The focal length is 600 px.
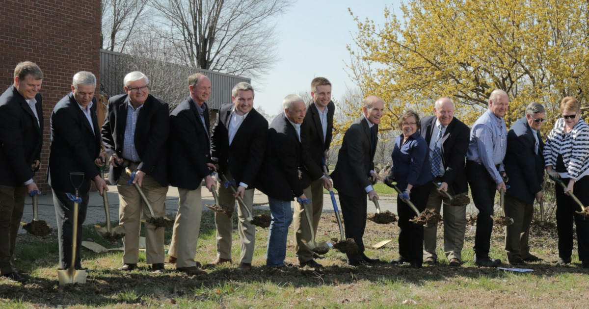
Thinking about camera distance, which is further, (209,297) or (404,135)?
(404,135)

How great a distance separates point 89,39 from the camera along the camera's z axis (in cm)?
1297

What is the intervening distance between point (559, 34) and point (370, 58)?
10.8 feet

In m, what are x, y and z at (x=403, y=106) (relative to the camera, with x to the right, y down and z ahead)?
(1.96, -0.86, 10.73)

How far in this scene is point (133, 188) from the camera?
6.09 meters

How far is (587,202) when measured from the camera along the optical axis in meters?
7.21

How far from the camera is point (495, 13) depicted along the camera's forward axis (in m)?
9.77

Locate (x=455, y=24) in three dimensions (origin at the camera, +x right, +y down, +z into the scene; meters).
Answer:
(2.83, -2.28, 10.53)

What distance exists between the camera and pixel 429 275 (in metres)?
6.20

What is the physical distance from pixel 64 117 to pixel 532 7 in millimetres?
7577

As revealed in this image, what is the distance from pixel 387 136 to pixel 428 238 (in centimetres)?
536

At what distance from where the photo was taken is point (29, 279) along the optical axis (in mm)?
5629

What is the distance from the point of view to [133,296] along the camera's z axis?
503 centimetres

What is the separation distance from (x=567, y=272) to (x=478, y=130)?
73.4 inches

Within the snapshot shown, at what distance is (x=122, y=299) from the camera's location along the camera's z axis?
4.93m

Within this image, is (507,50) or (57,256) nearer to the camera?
(57,256)

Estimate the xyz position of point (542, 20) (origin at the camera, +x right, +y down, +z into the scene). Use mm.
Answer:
(3927, -2129, 9500)

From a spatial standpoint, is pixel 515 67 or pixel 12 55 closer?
pixel 515 67

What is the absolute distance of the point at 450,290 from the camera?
220 inches

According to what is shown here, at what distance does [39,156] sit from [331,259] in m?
3.45

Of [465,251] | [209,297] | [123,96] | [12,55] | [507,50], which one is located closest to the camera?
[209,297]

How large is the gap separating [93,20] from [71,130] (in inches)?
331

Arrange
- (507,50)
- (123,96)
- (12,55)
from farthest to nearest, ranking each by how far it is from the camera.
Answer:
(12,55)
(507,50)
(123,96)
